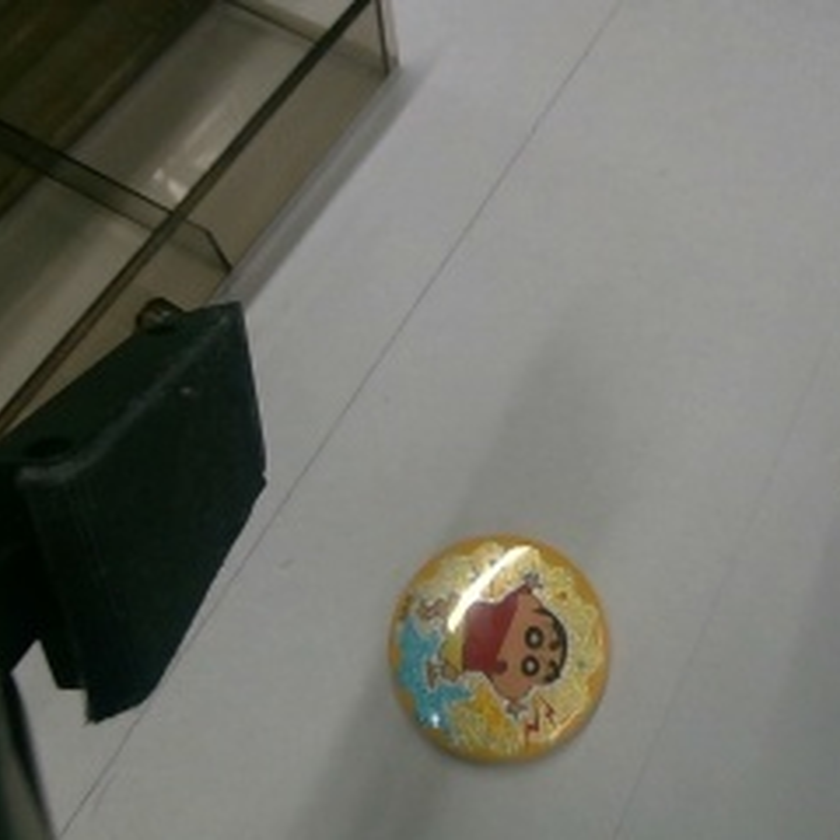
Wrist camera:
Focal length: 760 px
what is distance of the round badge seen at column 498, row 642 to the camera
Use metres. Approx. 0.150 metres
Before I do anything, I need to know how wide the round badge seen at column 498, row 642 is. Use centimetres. Approx. 4.3 centimetres
